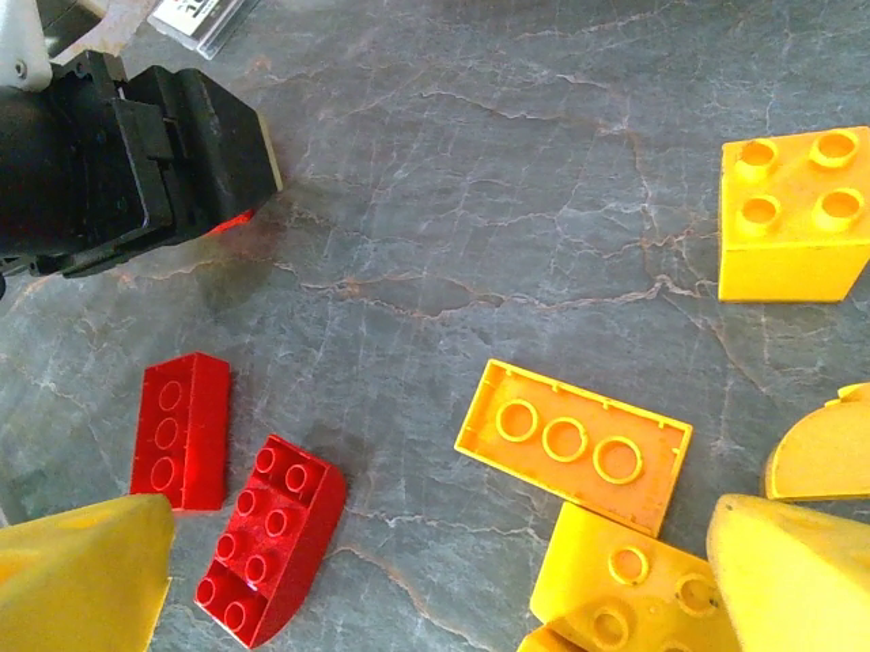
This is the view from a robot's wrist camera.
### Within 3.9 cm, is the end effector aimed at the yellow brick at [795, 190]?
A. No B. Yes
A.

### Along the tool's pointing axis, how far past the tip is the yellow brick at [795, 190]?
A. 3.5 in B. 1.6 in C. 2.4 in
C.

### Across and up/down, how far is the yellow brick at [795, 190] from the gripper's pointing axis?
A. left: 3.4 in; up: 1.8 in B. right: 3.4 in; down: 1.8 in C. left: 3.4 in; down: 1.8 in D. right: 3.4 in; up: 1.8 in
D.

